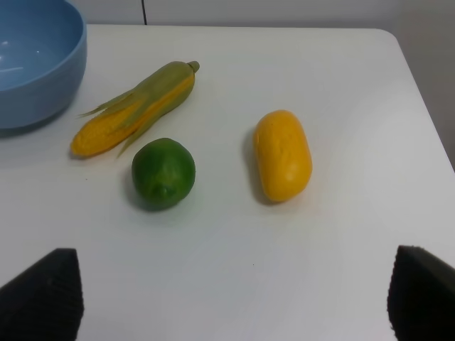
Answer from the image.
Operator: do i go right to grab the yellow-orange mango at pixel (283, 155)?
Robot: yes
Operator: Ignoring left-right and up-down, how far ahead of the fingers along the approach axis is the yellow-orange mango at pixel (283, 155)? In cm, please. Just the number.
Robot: 31.6
